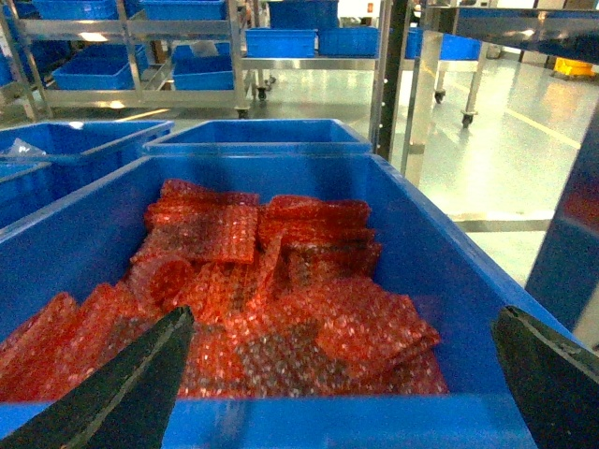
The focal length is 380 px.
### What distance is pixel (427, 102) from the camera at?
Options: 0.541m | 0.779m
0.779m

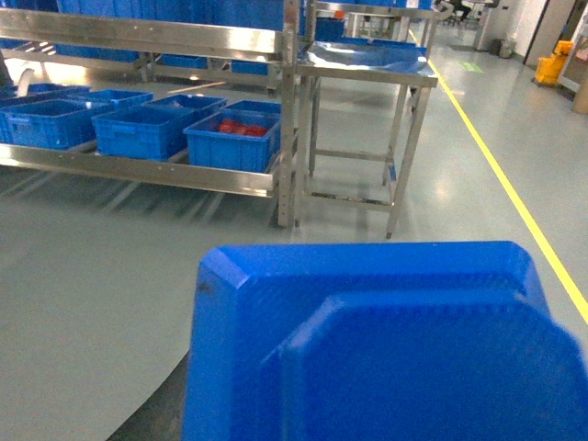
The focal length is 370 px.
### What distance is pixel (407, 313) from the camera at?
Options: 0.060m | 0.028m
0.060m

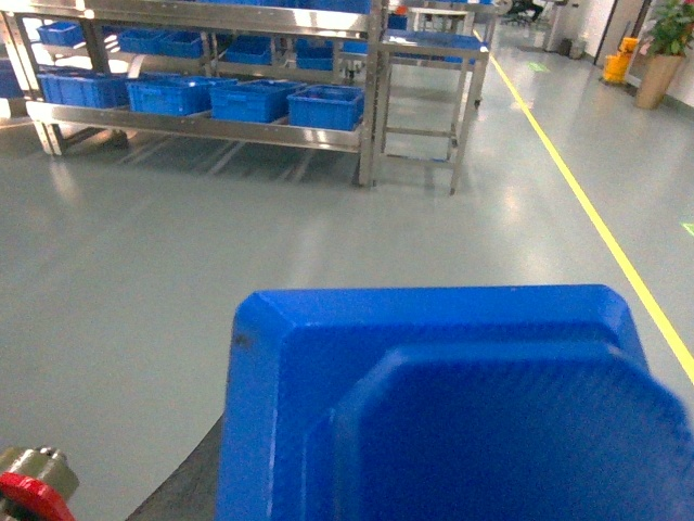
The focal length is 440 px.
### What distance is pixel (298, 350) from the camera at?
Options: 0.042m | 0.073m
0.073m

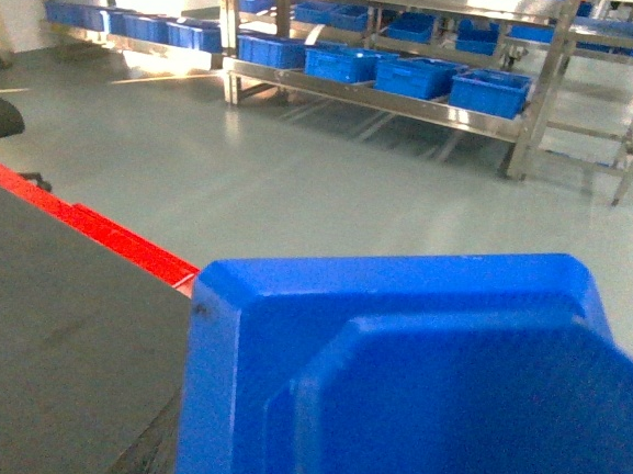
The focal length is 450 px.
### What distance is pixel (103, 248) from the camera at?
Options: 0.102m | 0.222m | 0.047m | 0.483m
0.483m

